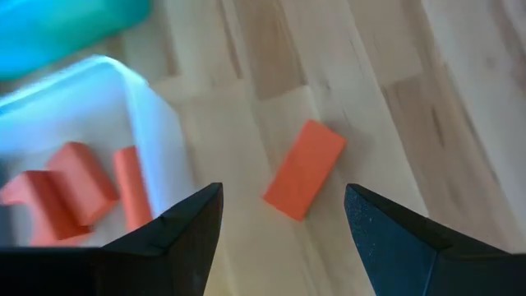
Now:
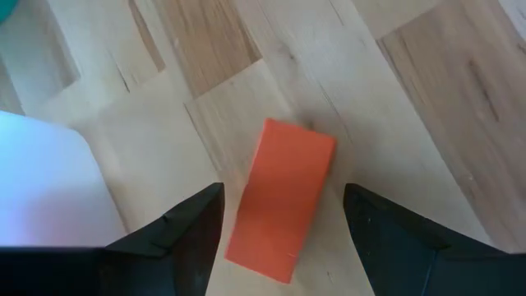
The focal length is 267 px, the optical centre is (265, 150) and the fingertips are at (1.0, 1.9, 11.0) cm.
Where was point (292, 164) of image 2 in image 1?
[318, 150]
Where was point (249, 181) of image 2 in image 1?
[286, 159]
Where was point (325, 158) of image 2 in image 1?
[337, 152]
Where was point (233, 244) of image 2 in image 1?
[270, 192]
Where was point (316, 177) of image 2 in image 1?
[328, 163]
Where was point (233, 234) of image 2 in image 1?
[271, 186]
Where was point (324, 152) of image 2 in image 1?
[337, 147]
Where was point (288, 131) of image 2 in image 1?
[319, 130]
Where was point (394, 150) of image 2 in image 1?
[380, 154]
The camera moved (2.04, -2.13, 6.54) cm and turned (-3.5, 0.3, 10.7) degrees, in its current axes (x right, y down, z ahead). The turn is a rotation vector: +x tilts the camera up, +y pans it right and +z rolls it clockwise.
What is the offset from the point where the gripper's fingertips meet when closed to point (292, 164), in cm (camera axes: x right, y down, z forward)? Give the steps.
Match in image 1: (318, 150)
Lens distortion: small
With the camera's turn undone = (318, 150) rotated by (3.5, -0.3, -10.7) degrees = (314, 124)
Disparity in y = 124 - 164 = -40 px
Pixels from centre = 124 - 150 = -26 px
Depth = (focal length * move down - pixels from centre * move ahead) / disparity = (267 * (-2.13) - (-26) * 6.54) / (-40) = (-568.71 - (-170.04)) / (-40) = -398.67 / (-40) = 10.0 cm
Right of the camera = (x - centre x) * depth / focal length = (292 - 265) * 10.0 / 267 = 1.0 cm
Down from the camera = (y - centre y) * depth / focal length = (164 - 150) * 10.0 / 267 = 0.5 cm
From the fingertips = (right, down, depth) - fingertips = (1.0, 0.5, 10.0) - (1.0, 1.9, 11.0) = (0.0, -1.4, -1.0) cm
Between the fingers? maybe
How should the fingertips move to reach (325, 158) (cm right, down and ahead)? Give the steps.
Match in image 1: (337, 152)
Lens distortion: small
With the camera's turn undone = (337, 152) rotated by (3.5, -0.3, -10.7) degrees = (333, 122)
Disparity in y = 122 - 158 = -36 px
Pixels from centre = 122 - 150 = -28 px
Depth = (focal length * move down - pixels from centre * move ahead) / disparity = (267 * (-2.13) - (-28) * 6.54) / (-36) = (-568.71 - (-183.12)) / (-36) = -385.59 / (-36) = 10.7 cm
Right of the camera = (x - centre x) * depth / focal length = (325 - 265) * 10.7 / 267 = 2.4 cm
Down from the camera = (y - centre y) * depth / focal length = (158 - 150) * 10.7 / 267 = 0.3 cm
From the fingertips = (right, down, depth) - fingertips = (2.4, 0.3, 10.7) - (1.0, 1.9, 11.0) = (1.4, -1.6, -0.3) cm
Between the fingers? maybe
